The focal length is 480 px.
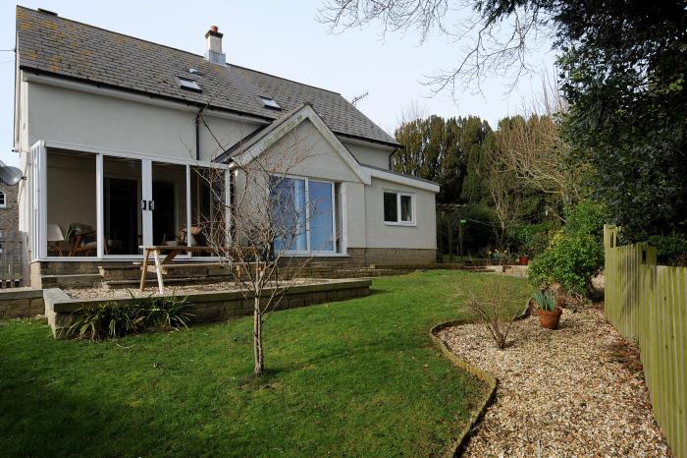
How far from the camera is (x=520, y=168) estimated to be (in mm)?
20969

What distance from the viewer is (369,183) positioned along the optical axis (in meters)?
15.9

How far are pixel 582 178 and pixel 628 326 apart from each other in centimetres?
235

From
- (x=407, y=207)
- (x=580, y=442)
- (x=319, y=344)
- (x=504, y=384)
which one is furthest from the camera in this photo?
(x=407, y=207)

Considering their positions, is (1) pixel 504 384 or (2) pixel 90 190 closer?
(1) pixel 504 384

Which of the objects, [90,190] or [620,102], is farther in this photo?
[90,190]

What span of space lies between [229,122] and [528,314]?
10641 millimetres

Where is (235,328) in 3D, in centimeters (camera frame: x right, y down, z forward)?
(-155, 143, 684)

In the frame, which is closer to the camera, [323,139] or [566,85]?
[566,85]

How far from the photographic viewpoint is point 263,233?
207 inches

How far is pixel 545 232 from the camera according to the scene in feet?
61.6

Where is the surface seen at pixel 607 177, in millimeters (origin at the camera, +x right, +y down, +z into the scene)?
(3345, -654, 6066)

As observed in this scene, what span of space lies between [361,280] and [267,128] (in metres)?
6.36

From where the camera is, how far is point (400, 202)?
17.4 m

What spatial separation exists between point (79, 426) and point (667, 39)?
6704mm

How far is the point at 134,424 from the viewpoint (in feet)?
13.5

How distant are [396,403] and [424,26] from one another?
4867mm

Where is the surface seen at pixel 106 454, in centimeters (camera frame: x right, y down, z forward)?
(-182, 173, 367)

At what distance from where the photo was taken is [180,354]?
5.73 meters

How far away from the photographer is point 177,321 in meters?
6.86

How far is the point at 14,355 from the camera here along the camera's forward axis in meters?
5.68

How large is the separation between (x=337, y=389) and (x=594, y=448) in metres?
2.23

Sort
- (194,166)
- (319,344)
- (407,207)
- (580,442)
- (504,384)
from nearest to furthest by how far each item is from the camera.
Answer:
(580,442), (504,384), (319,344), (194,166), (407,207)
